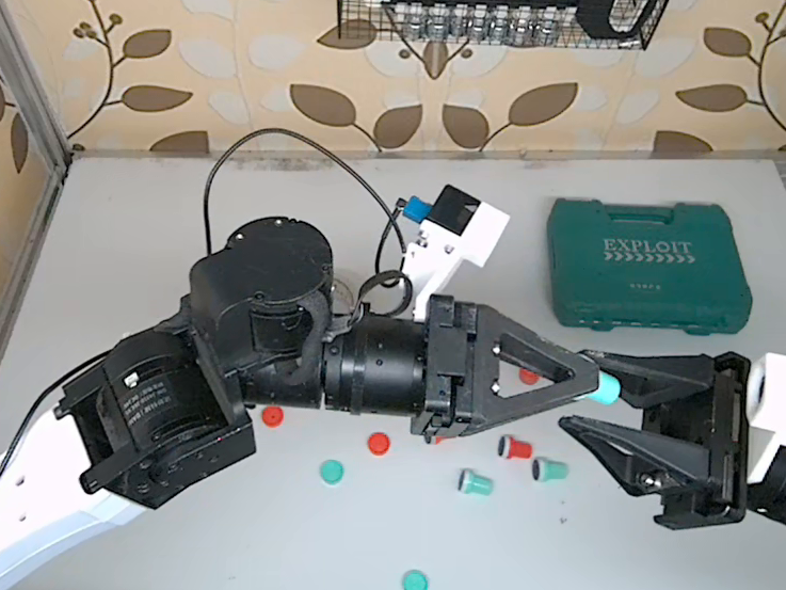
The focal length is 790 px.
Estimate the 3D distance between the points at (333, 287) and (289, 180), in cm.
84.3
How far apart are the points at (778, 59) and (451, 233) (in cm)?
86.3
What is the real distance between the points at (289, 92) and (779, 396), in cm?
90.3
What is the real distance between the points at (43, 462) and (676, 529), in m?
0.364
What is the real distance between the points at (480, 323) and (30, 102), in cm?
96.7
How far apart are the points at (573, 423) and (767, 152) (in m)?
0.980
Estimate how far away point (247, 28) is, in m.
1.085
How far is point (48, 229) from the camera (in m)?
1.171
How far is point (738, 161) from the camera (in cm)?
122.2
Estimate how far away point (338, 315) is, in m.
0.436
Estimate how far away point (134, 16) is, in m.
1.074
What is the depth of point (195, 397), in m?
0.416
